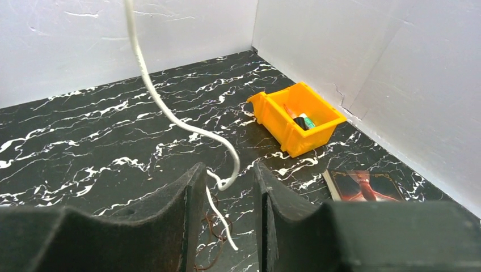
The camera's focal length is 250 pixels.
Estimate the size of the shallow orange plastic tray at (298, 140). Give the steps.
Physical span ≈ 16.8 cm
Opposite edges: (269, 94), (324, 143)
Apparent span = √((324 − 269)² + (143 − 94)²) = 74 px
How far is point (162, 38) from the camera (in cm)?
64.4
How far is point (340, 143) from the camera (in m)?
0.552
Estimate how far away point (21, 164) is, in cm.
41.0
